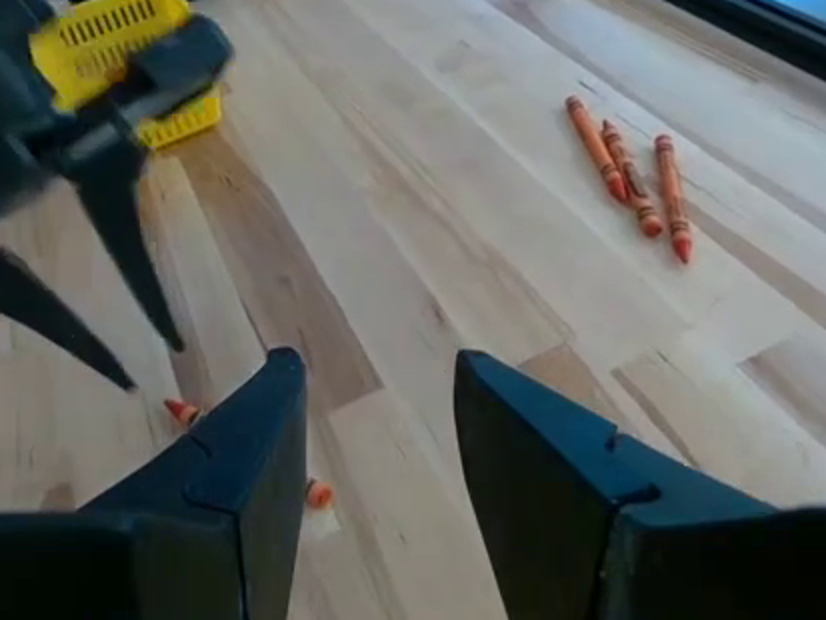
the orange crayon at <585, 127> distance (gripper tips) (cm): 32.1
